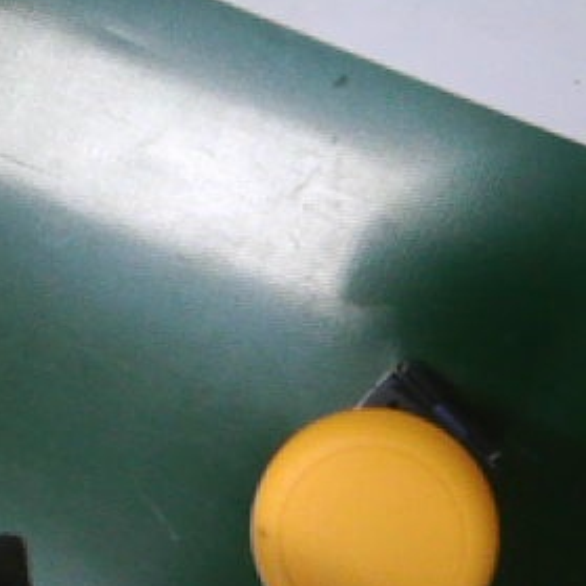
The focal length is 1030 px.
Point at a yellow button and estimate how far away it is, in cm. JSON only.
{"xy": [374, 519], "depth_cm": 14.0}
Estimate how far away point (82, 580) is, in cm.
23.9
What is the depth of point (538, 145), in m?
0.23
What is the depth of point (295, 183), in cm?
23.2
